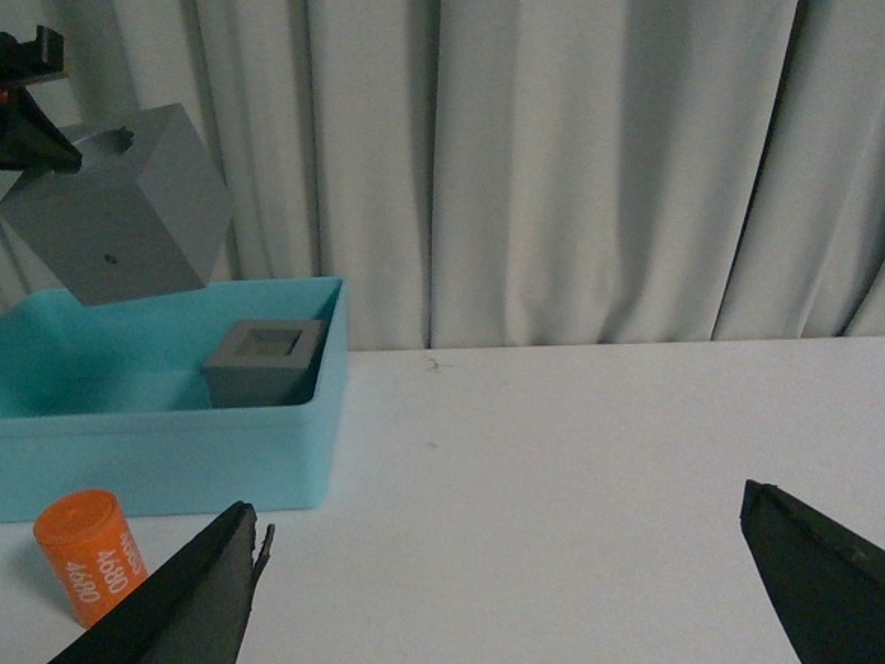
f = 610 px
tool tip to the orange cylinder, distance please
13.0 inches
